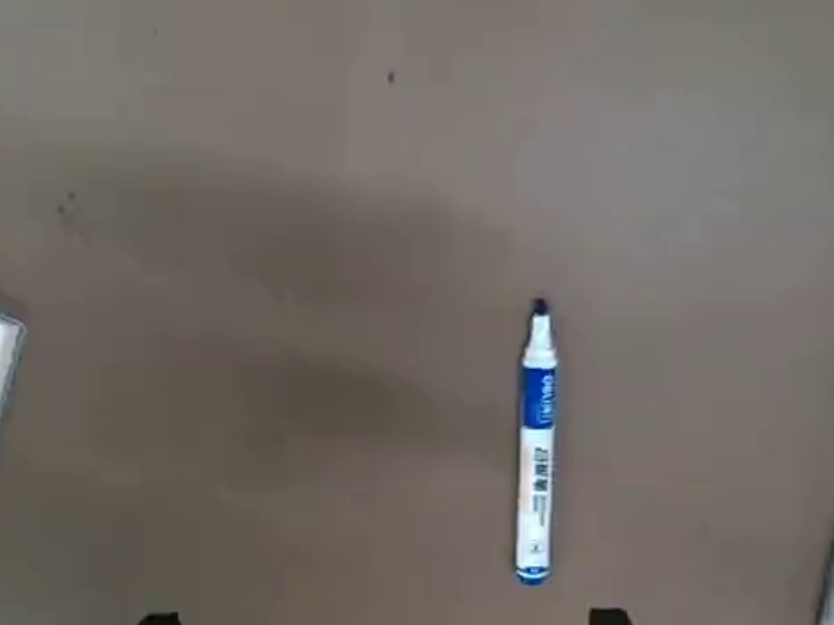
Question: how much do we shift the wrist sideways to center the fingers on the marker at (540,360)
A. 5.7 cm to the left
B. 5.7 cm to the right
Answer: B.

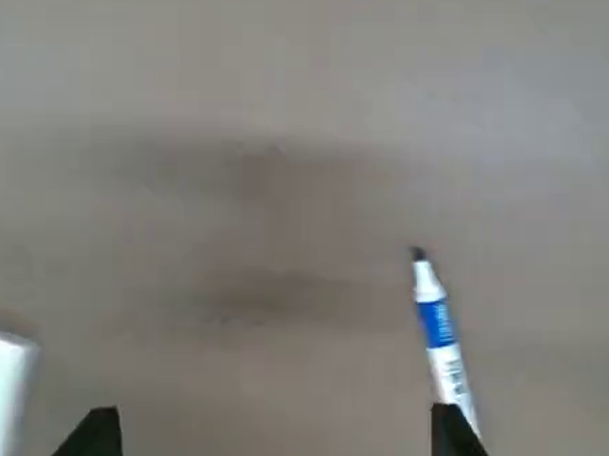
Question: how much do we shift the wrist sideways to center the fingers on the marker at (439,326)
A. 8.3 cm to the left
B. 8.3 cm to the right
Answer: B.

